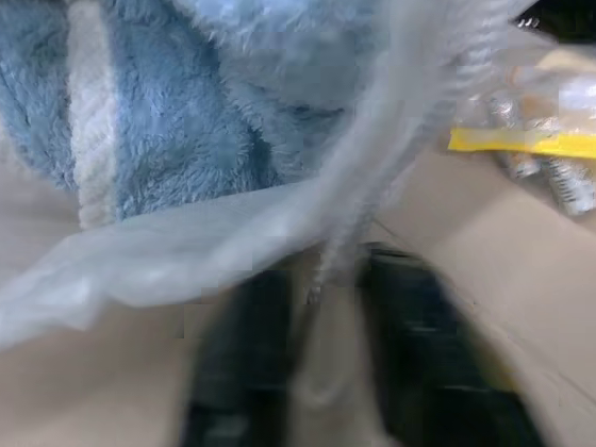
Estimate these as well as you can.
Identify whichever of the point at (281, 280) and the point at (152, 99) lies farther from the camera.
The point at (152, 99)
Measure the straight-line distance from the point at (127, 217) to the point at (577, 143).
18.2 centimetres
Depth check: which is nearer the camera, the point at (127, 217) or the point at (524, 340)?
The point at (127, 217)
